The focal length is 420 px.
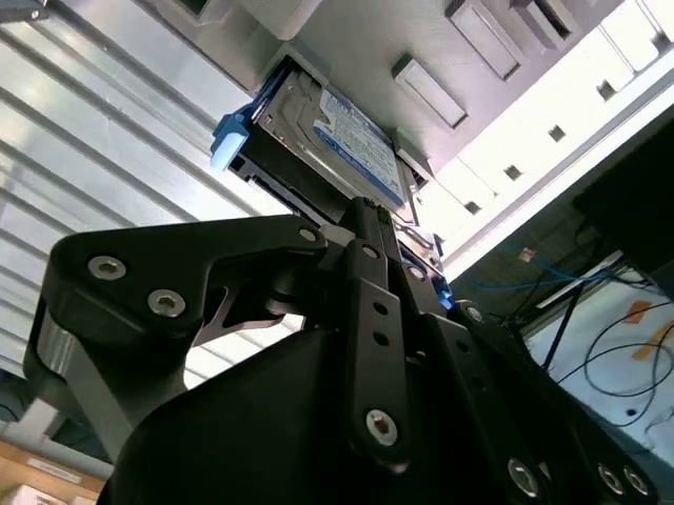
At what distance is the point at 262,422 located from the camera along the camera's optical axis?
0.212 feet

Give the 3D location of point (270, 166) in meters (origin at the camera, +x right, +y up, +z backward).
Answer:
(-0.025, 0.031, -0.156)

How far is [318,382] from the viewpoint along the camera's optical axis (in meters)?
0.076

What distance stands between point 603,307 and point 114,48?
1428 mm

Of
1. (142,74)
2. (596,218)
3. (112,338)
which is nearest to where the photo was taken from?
(112,338)

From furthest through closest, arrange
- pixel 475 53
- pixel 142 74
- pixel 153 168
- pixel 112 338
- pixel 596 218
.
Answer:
pixel 596 218 → pixel 153 168 → pixel 142 74 → pixel 475 53 → pixel 112 338

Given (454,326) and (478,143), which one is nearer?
(454,326)

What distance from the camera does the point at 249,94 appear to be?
0.291m

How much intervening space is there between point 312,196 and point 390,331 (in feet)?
0.281

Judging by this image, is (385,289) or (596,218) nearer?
(385,289)

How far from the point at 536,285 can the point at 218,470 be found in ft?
4.918

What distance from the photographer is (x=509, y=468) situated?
2.58 inches

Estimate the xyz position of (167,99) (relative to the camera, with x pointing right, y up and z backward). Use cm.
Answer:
(-12.0, 10.7, -29.5)

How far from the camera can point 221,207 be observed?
340mm

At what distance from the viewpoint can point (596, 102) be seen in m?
0.289

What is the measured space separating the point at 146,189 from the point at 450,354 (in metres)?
0.310

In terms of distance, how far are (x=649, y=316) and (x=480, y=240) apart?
1292 mm

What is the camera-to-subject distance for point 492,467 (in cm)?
6.4

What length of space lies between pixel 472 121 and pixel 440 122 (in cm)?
2.4

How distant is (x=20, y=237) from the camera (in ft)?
1.178

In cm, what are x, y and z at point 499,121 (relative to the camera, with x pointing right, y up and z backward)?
(11.7, 9.2, -29.7)

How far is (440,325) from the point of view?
0.098 metres

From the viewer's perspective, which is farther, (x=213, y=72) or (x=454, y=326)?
(x=213, y=72)
